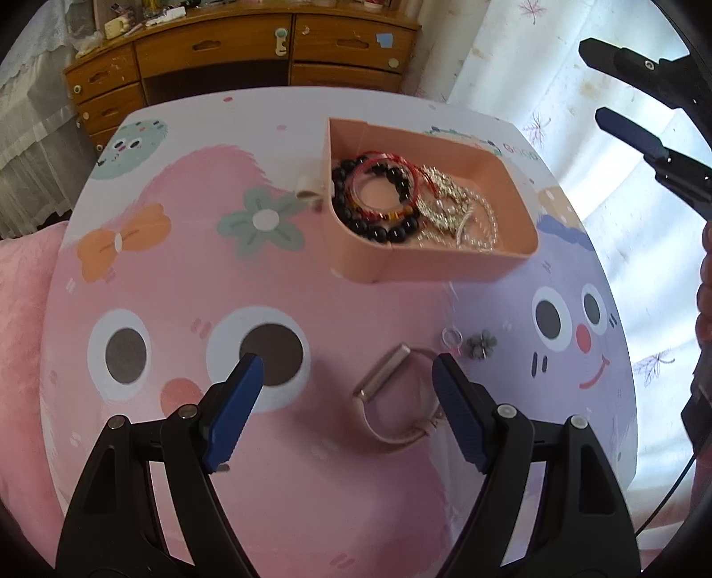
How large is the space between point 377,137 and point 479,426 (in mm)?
233

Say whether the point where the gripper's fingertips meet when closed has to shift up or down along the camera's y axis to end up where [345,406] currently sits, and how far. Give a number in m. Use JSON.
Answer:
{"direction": "down", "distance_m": 0.045}

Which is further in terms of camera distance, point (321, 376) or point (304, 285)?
point (304, 285)

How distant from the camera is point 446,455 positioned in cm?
15.2

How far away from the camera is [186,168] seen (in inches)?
8.70

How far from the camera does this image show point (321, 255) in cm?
20.3

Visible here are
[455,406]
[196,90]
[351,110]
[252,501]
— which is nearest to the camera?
[455,406]

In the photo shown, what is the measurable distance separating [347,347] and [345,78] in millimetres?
815

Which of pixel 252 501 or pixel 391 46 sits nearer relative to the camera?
pixel 252 501

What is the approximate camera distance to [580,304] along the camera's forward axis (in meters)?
0.233

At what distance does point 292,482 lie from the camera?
0.432 feet

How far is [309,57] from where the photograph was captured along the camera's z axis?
0.589 meters

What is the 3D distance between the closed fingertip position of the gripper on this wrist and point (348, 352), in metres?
0.047

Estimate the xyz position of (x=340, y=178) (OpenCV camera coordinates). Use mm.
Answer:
(-8, -86, 223)

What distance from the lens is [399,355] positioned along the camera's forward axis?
0.527 ft

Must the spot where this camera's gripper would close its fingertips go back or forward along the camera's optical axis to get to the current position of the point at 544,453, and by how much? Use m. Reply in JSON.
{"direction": "back", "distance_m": 0.076}

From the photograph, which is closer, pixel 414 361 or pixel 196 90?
pixel 414 361

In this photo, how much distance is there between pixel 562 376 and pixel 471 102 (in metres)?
0.509

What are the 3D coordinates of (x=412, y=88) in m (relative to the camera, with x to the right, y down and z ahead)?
(0.186, -0.561, 0.647)

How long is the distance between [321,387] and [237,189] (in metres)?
0.176

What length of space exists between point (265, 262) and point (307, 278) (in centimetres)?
3.3

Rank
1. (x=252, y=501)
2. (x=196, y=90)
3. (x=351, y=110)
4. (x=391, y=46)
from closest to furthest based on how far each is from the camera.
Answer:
(x=252, y=501), (x=351, y=110), (x=391, y=46), (x=196, y=90)

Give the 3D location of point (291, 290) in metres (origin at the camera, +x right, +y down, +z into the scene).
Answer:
(-0.040, 0.008, 0.187)

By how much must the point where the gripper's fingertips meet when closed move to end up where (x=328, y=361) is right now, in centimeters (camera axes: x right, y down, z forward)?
(-1.3, 1.8, 4.0)

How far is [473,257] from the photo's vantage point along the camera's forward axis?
17.6cm

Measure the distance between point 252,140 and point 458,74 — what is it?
454mm

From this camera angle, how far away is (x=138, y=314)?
0.157 metres
